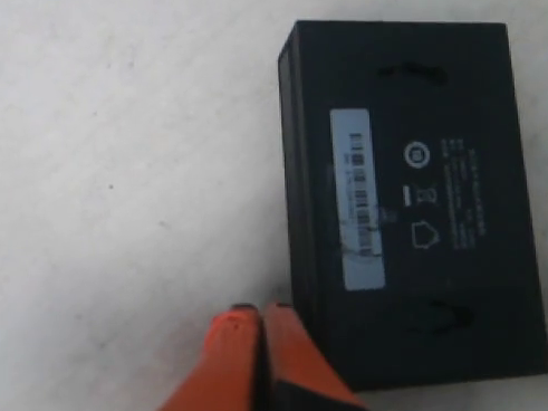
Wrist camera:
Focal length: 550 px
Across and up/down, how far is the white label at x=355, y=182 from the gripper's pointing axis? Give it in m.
Right 0.020 m, up 0.033 m
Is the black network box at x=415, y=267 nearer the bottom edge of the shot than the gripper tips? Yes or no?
No
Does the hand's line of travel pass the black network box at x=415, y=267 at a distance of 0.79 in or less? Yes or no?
No
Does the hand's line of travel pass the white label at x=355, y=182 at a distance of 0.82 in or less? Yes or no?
No
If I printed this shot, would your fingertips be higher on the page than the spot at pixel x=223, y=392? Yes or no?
Yes
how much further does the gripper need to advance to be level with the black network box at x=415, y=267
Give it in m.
0.006 m
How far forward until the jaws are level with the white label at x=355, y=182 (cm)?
1.3 cm
